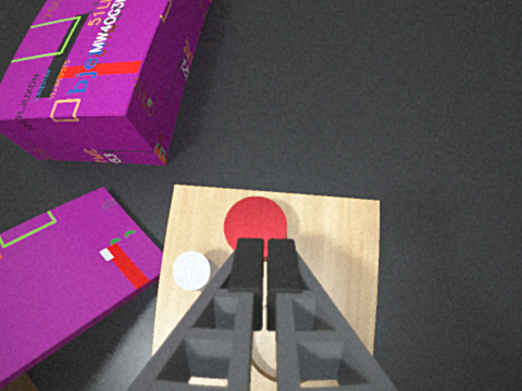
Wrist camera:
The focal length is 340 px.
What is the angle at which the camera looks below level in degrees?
72
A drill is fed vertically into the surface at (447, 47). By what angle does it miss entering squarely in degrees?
0
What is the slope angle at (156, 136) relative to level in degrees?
90
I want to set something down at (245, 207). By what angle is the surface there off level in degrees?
0
